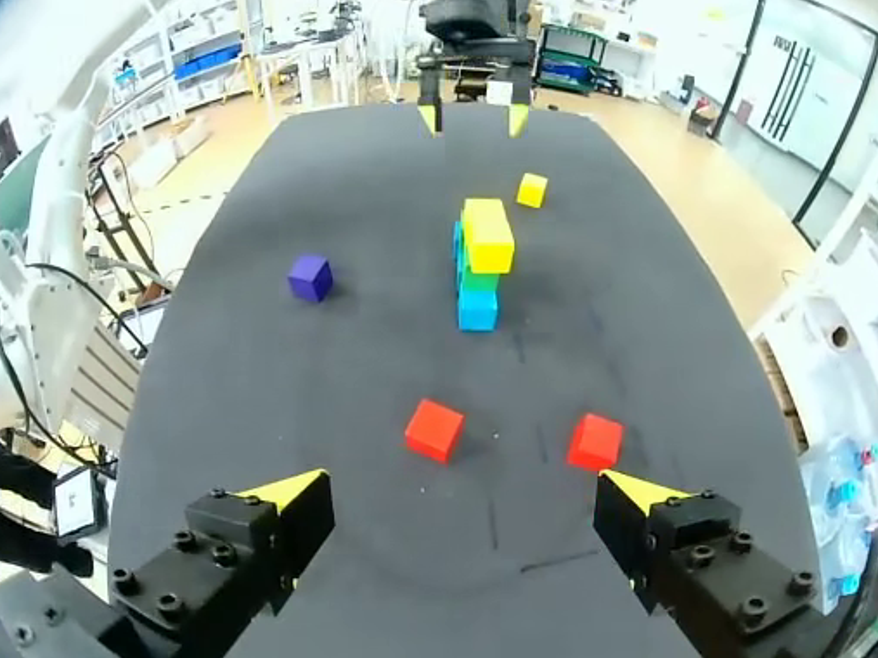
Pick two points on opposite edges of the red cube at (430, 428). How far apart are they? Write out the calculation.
Real span ≈ 3.3 cm
Endpoints: (410, 420), (456, 440)
Span in the image = √((456 − 410)² + (440 − 420)²) = 50 px
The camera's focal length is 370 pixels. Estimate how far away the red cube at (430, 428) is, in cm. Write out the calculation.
Distance = focal length × real span / span in the image = 370 × 3.3 / 50 = 24.4 cm
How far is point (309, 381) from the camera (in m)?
0.278
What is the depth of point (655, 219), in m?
0.466
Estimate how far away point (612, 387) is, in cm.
30.3
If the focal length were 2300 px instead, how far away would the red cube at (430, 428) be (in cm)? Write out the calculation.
Distance = focal length × real span / span in the image = 2300 × 3.3 / 50 = 151.8 cm
